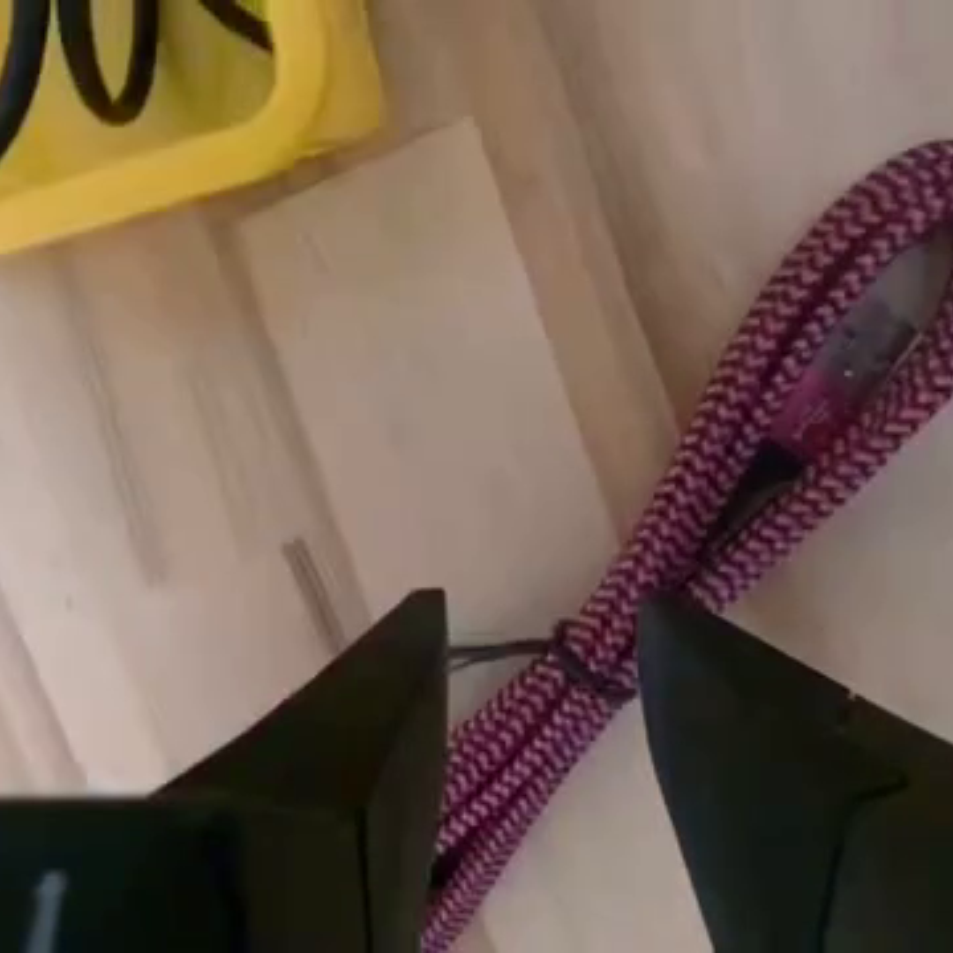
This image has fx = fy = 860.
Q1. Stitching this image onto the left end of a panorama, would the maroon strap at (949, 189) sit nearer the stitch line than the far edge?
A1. Yes.

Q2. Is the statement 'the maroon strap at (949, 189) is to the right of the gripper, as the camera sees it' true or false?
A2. True.

